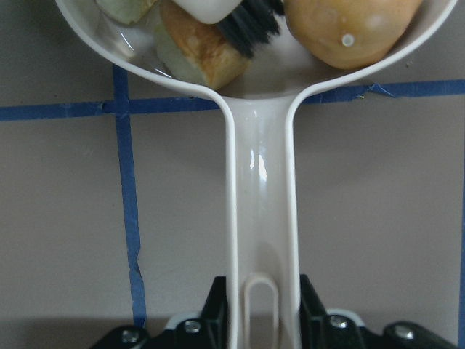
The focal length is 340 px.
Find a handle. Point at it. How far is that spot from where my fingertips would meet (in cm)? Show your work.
Where the fingertips would meet: at (258, 297), depth ≈ 16.0 cm
Handle: at (260, 172), depth ≈ 14.8 cm
Forward = object depth - fingertip depth = 14.8 - 16.0 = -1.2 cm
Right of the fingertips ≈ 0.0 cm
Down from the fingertips ≈ -5.9 cm
Straight-line distance = √(forward² + right² + down²) = √((-1.2)² + 0.0² + (-5.9)²) = 6.0 cm
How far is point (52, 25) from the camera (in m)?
0.231
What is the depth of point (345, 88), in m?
0.228
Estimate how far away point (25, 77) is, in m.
0.235
